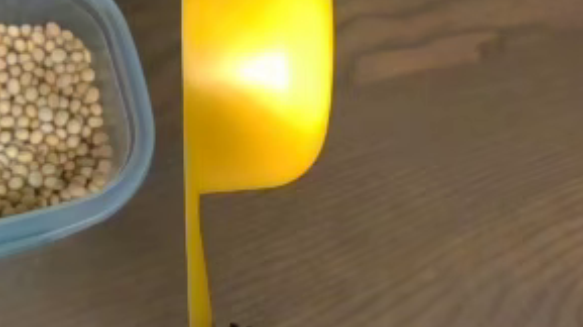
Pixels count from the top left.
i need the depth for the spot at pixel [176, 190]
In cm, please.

34.3cm

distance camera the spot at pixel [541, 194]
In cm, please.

44.6cm

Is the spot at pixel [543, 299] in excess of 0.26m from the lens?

Yes

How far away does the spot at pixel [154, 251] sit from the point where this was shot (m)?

0.328m

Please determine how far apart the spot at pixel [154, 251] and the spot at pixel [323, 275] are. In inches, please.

3.7in

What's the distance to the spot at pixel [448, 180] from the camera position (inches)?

16.5in

